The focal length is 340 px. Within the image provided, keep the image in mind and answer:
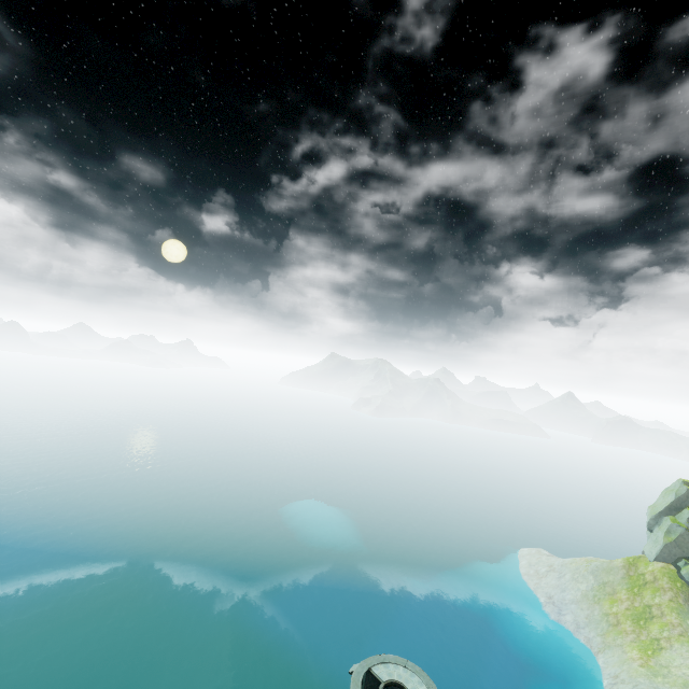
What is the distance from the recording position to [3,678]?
48875mm

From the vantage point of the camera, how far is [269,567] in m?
78.0

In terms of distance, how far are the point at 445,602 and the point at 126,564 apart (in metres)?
64.3

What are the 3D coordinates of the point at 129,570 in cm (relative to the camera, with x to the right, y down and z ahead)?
(-4274, 4489, 6856)

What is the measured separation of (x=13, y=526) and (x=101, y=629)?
43.3 metres

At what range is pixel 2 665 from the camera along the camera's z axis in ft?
163

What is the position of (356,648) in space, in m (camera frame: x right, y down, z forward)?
(2.09, 51.34, 58.16)

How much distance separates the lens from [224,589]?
228 feet

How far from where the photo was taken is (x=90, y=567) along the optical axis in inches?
2645

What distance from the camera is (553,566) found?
231 ft

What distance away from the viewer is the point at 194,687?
4672 cm

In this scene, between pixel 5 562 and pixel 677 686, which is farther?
pixel 5 562

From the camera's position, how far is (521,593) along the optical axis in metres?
67.0

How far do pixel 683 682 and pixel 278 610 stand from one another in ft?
195

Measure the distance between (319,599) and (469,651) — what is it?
29027 millimetres

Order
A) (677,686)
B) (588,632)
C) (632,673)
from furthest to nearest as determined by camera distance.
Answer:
(588,632) → (632,673) → (677,686)

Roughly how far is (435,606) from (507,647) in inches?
524

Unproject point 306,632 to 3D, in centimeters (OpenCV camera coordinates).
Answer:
(-669, 5044, 6034)

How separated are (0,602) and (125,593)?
726 inches

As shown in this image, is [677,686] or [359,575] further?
[359,575]

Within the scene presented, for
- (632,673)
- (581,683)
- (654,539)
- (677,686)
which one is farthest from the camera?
(654,539)

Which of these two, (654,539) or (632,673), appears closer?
(632,673)

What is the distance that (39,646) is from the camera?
174 ft
